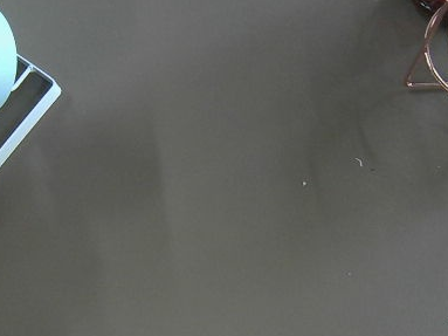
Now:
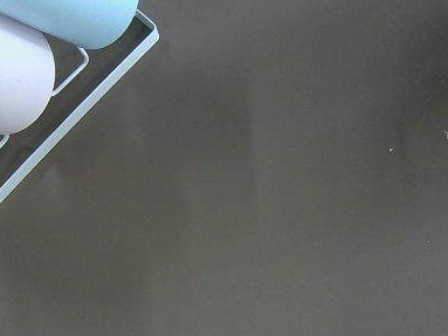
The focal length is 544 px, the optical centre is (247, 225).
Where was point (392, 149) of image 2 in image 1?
[306, 182]
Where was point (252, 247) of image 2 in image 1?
[172, 298]
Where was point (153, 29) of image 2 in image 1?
[53, 84]
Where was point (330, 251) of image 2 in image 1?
[251, 293]
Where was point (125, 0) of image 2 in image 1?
[1, 68]
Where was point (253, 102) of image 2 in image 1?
[161, 148]
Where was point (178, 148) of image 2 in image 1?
[89, 203]
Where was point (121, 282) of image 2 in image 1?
out of view
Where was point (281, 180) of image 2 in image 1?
[196, 226]
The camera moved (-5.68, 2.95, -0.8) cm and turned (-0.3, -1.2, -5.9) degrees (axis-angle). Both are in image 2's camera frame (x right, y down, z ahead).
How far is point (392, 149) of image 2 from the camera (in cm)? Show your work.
Match in image 1: (306, 182)
Lens distortion: small
Without the rotation = (306, 182) rotated by (0.3, 1.2, 5.9) degrees = (322, 186)
Shift in x = 322 - 392 = -70 px
Pixels from centre = 322 - 247 = 75 px
Depth = (focal length × move right - pixels from centre × move ahead) / shift = (544 × (-5.68) - 75 × (-0.8)) / (-70) = (-3089.92 - (-60)) / (-70) = -3029.92 / (-70) = 43.3 cm
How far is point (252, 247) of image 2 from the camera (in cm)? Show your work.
Match in image 1: (172, 298)
Lens distortion: small
Without the rotation = (172, 298) rotated by (0.3, 1.2, 5.9) degrees = (177, 287)
Shift in x = 177 - 252 = -75 px
Pixels from centre = 177 - 247 = -70 px
Depth = (focal length × move right - pixels from centre × move ahead) / shift = (544 × (-5.68) - (-70) × (-0.8)) / (-75) = (-3089.92 - 56) / (-75) = -3145.92 / (-75) = 41.9 cm
